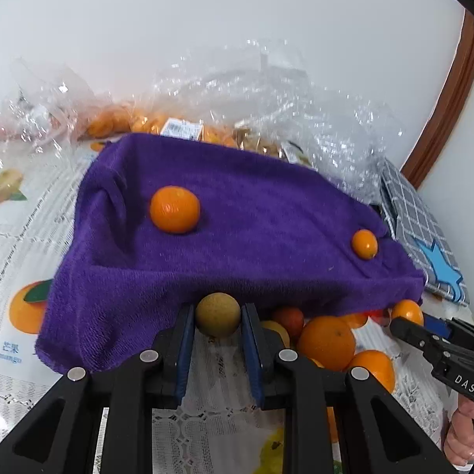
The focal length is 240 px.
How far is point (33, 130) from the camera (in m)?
0.196
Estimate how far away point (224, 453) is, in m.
0.092
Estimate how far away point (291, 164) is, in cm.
30.8
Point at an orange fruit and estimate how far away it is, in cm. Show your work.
Location: (174, 209)
Opposite edges: (149, 209), (199, 209)
Size in the image = 199 − 149 = 50 px
Physical size ≈ 3.9 cm
Depth = focal length × physical size / size in the image = 240 × 3.9 / 50 = 18.7 cm
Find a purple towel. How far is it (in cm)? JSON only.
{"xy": [269, 241], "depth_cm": 22.0}
